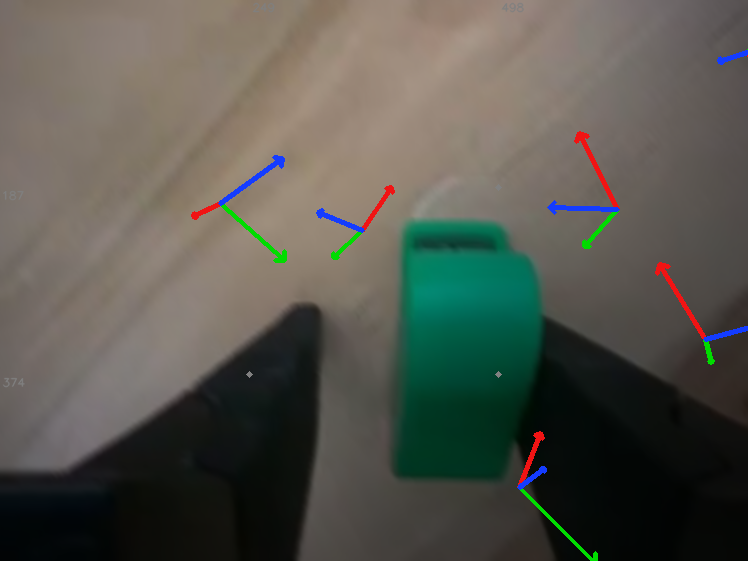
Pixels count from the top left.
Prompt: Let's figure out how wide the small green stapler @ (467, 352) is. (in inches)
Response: 0.7 inches

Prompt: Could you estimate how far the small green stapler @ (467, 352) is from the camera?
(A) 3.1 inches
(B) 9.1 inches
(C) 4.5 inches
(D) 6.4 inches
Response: A

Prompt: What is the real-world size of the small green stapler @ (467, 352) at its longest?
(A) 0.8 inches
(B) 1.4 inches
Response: B

